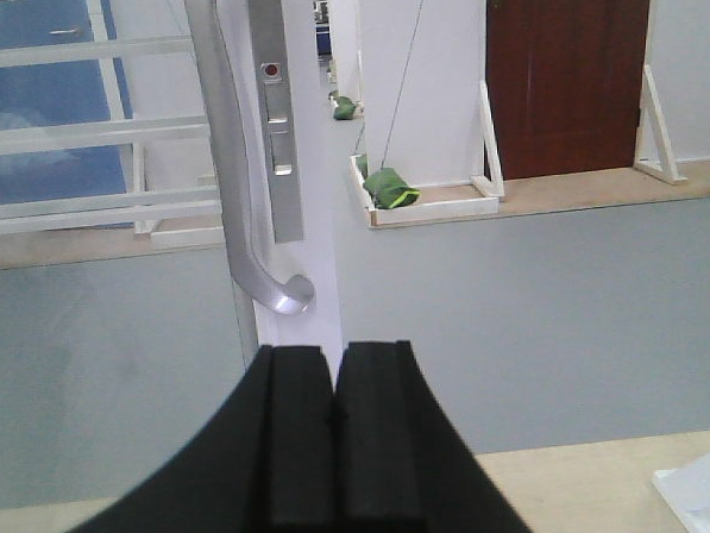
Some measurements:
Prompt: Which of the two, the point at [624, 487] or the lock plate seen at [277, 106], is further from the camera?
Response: the point at [624, 487]

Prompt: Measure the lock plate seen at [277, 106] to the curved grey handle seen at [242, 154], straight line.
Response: ~0.06 m

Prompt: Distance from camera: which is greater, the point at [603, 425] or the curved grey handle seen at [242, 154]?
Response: the point at [603, 425]

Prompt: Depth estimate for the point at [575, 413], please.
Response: ~1.57 m

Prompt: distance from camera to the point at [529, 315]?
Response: ~2.06 m

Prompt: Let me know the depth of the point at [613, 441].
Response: ~1.44 m

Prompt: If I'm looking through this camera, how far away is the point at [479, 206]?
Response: ~3.00 m

